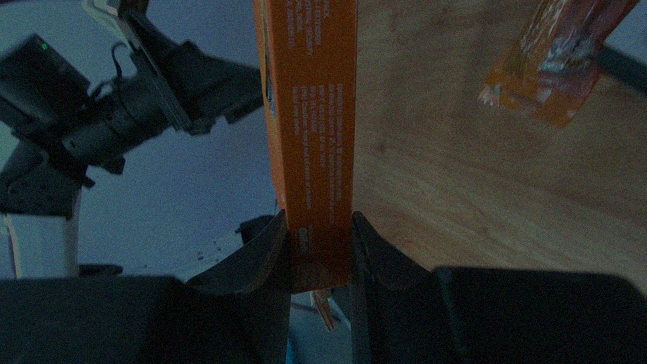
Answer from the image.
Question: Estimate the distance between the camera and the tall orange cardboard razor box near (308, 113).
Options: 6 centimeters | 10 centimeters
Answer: 10 centimeters

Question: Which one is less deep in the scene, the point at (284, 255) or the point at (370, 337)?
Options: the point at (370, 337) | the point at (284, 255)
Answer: the point at (370, 337)

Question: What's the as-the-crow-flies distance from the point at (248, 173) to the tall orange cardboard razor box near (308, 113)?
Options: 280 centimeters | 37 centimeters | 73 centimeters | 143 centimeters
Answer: 73 centimeters

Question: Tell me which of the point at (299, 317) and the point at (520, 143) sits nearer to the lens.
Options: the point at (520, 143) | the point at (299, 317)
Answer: the point at (520, 143)

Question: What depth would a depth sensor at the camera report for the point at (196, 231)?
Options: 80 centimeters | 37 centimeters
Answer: 80 centimeters

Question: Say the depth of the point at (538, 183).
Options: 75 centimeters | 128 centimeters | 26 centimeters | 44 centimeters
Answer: 26 centimeters

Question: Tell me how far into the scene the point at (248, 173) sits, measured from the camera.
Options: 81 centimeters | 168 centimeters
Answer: 81 centimeters

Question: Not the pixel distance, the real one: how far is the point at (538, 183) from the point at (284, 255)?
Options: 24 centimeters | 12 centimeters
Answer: 24 centimeters

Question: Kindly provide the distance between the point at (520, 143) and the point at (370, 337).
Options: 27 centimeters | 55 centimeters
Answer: 27 centimeters

